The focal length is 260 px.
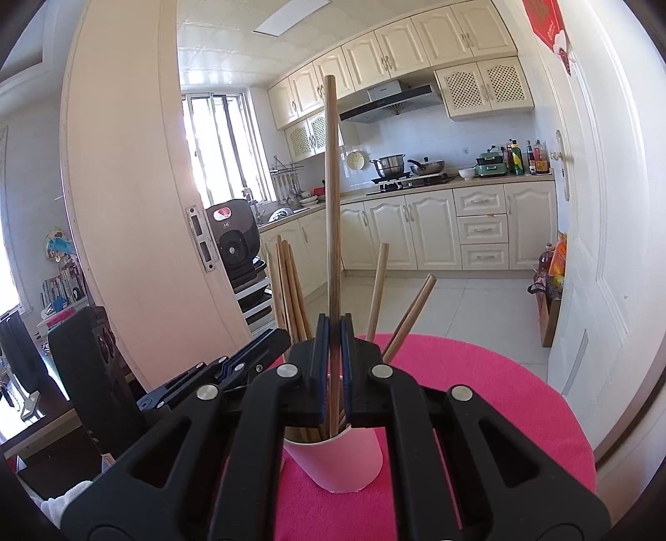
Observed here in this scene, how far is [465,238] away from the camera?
1.804 meters

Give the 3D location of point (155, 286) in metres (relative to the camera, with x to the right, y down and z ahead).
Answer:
(-0.332, 0.057, 0.391)

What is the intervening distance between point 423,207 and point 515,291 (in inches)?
38.26

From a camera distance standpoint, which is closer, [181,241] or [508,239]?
[181,241]

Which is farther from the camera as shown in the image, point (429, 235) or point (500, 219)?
point (429, 235)

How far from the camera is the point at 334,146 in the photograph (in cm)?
10.5

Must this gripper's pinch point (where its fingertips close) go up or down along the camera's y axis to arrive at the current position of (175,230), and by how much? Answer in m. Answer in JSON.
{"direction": "up", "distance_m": 0.086}

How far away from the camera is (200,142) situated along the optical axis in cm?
215.6

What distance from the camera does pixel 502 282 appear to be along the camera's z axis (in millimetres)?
1671

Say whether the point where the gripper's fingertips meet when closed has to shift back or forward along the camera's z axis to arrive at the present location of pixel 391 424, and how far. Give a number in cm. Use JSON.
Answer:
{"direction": "back", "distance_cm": 7.2}

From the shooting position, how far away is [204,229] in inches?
18.94

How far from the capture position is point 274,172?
268.5 centimetres

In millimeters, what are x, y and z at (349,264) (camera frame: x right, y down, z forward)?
(152, 82, 2627)

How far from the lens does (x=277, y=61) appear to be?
1968 millimetres

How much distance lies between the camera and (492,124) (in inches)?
65.43

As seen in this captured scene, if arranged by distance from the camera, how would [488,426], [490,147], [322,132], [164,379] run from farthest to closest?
[322,132], [490,147], [164,379], [488,426]

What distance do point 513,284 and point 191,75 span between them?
323.7 centimetres

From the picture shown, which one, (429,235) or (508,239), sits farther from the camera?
(429,235)

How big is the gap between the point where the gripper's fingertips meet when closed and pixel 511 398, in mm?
248

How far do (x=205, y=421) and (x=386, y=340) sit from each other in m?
0.378

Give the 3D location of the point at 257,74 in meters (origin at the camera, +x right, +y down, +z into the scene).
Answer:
(-0.811, -1.901, 2.116)

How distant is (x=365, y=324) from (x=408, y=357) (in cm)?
144.7

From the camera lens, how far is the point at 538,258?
146.2 centimetres

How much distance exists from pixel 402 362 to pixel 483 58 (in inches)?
85.90

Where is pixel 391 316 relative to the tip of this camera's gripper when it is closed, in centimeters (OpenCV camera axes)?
(39.6, 38.9, 163.2)

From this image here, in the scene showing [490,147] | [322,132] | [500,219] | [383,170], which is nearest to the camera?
[500,219]

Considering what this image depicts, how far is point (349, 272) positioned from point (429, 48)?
2.275m
